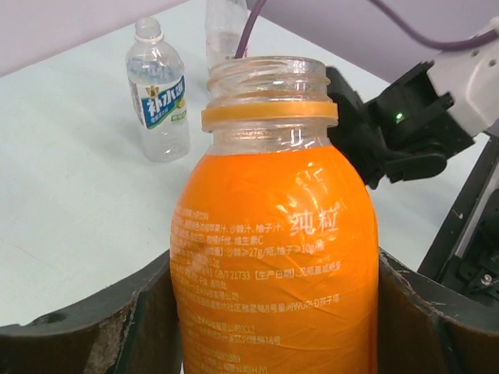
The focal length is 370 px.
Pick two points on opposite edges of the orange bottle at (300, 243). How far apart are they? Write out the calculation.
Actual size ≈ 6.0 cm
Edge pixels: (171, 243), (377, 243)
Apparent size = 377 - 171 = 206 px
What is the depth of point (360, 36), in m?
0.800
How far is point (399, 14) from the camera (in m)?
0.728
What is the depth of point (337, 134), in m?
0.321
